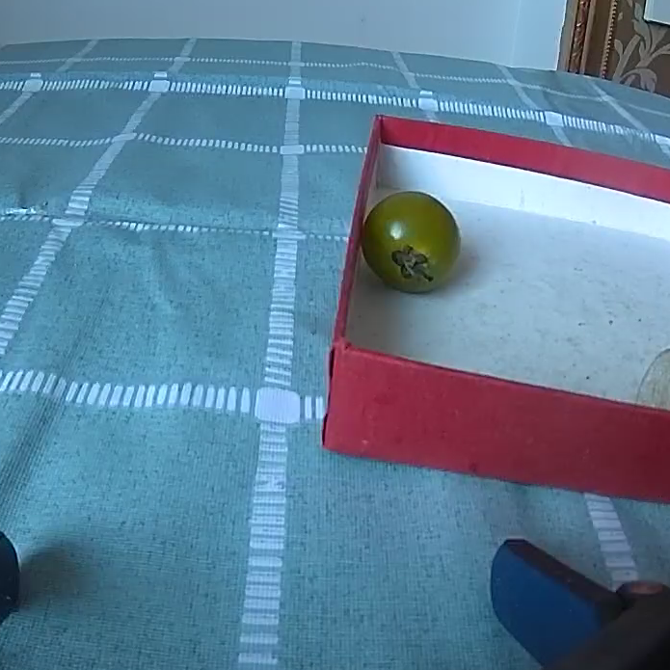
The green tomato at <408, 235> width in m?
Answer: approx. 0.03m
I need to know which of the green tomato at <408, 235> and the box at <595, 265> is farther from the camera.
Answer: the box
